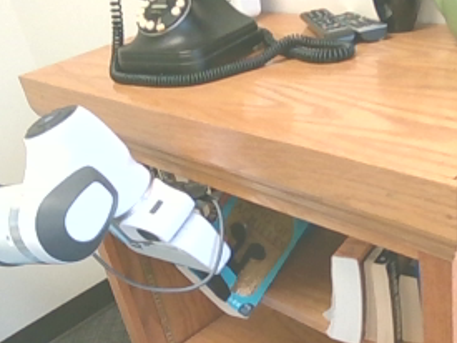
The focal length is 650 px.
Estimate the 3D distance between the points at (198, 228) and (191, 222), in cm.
1.2
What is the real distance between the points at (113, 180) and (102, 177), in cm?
2.7
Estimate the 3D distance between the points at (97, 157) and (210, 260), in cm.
17.9
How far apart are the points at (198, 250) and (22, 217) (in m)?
0.201
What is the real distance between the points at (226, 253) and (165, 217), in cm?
9.1
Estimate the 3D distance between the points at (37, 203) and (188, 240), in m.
0.177
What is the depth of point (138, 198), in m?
0.779
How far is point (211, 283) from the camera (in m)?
0.905
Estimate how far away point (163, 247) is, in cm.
84.5
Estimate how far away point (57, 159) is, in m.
0.705
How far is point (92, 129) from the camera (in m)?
0.729
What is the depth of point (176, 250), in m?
0.825
